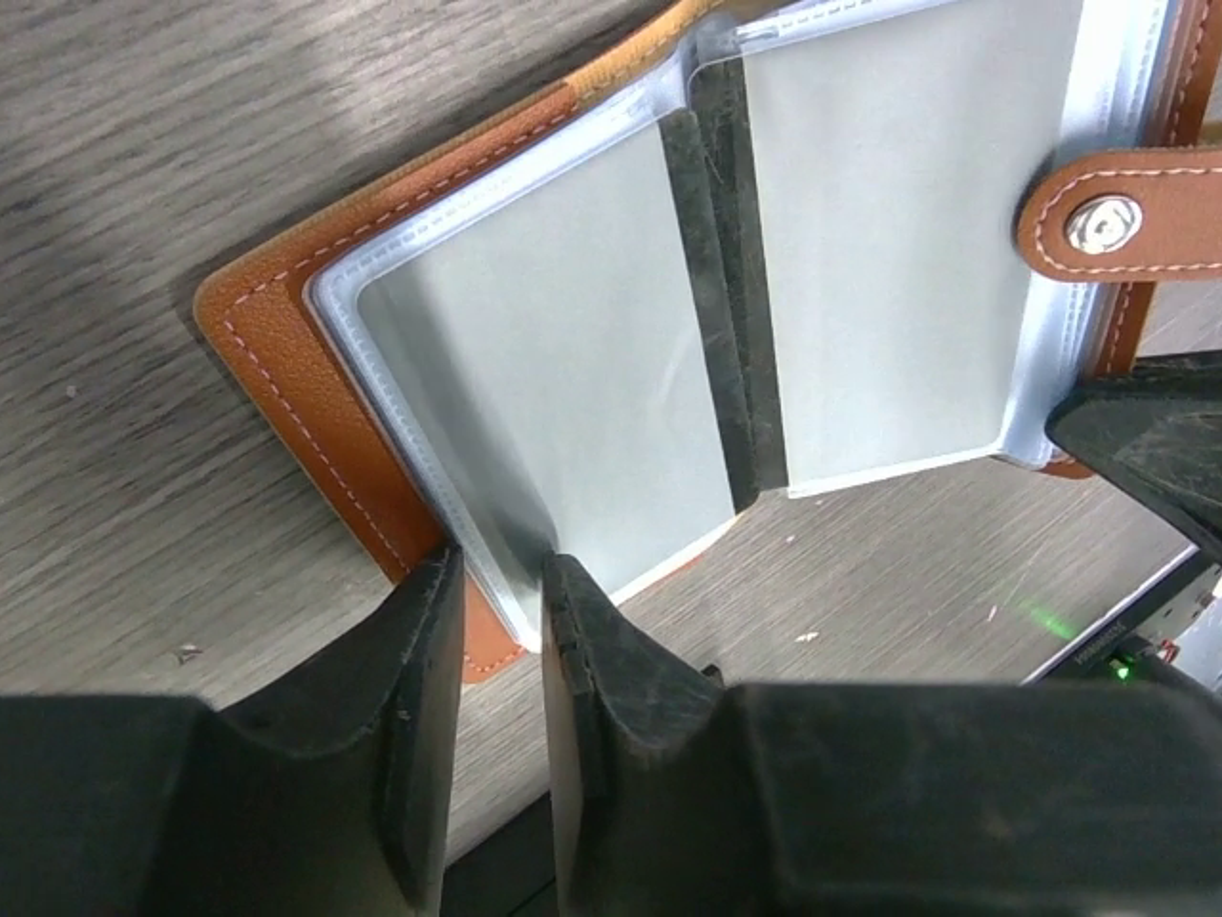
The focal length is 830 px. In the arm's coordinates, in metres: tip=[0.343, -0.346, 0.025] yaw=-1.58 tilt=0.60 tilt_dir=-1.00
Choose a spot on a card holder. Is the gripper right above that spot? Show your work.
Card holder: at (688, 71)
Where the gripper would land: (493, 561)
Offset right in the image ~ 0.031 m
Offset up in the image ~ 0.079 m
Image right, in the arm's axes = (cos(yaw), sin(yaw)) = (cos(-1.58), sin(-1.58)) = (-0.009, -1.000)
Image up, in the arm's axes = (-sin(yaw), cos(yaw)) = (1.000, -0.009)
Move = offset right * image right + offset up * image up = 0.031 * (-0.009, -1.000) + 0.079 * (1.000, -0.009) = (0.079, -0.032) m
Target = tip + move = (0.343, -0.346) + (0.079, -0.032) = (0.422, -0.378) m
Length of the move = sqrt(0.079**2 + (-0.032)**2) = 0.085 m
Lined up (within 0.02 m)? 0.085 >= 0.02, so no
